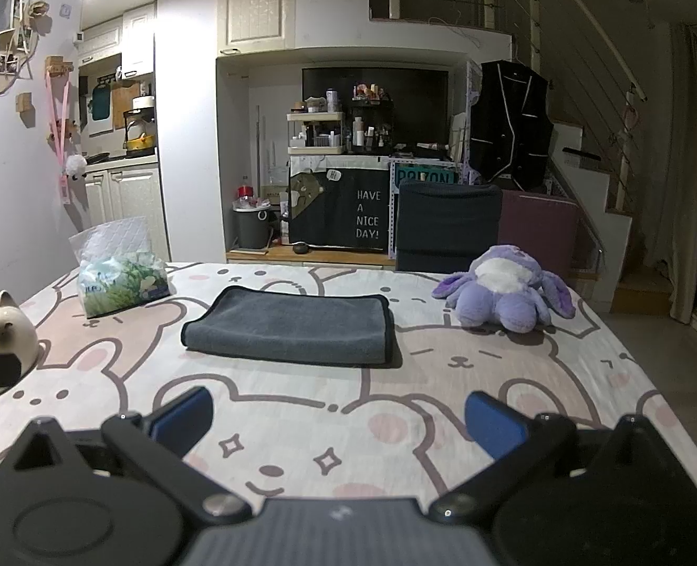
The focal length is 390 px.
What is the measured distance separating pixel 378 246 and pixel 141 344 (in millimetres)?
1920

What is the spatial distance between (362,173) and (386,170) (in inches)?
5.55

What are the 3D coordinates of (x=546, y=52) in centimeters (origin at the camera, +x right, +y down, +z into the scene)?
(112.5, -132.4, 173.0)

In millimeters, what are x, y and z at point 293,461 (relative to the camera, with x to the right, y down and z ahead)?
(-53, 174, 351)

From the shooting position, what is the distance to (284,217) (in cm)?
247.2

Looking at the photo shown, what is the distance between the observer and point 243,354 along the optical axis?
1.677ft

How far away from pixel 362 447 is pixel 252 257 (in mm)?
2139

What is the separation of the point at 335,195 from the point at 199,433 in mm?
2238

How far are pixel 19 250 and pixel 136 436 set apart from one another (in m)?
1.25

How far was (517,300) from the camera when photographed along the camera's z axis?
55.1 centimetres

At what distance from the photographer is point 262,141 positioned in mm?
2528

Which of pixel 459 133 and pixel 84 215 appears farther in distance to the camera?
pixel 459 133

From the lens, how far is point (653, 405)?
0.39m

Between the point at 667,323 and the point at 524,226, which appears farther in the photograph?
the point at 667,323

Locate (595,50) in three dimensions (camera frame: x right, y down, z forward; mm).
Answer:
(1468, -1402, 1672)

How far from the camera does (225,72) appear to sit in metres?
2.06

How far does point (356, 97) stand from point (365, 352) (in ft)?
6.51

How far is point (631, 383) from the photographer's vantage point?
44.2 cm

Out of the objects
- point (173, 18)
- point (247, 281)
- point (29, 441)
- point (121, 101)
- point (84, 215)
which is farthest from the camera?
point (121, 101)

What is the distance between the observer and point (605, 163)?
75.00 inches

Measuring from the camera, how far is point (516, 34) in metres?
1.70

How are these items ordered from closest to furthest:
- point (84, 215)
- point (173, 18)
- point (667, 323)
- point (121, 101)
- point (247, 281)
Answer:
point (247, 281)
point (84, 215)
point (173, 18)
point (667, 323)
point (121, 101)

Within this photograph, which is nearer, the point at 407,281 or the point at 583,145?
the point at 407,281
